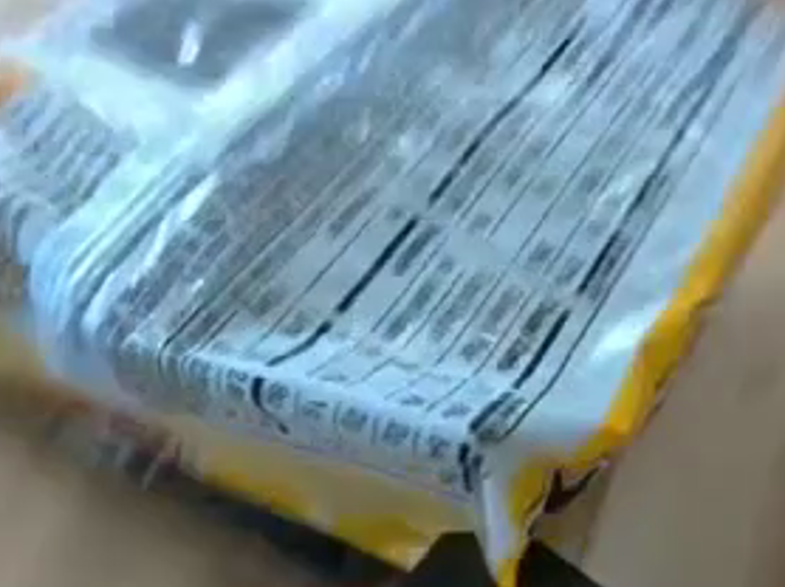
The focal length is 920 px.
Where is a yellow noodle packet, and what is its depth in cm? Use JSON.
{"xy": [354, 244], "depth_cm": 10.8}
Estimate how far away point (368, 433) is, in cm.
9.6
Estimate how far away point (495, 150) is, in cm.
12.0
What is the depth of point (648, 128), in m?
0.126
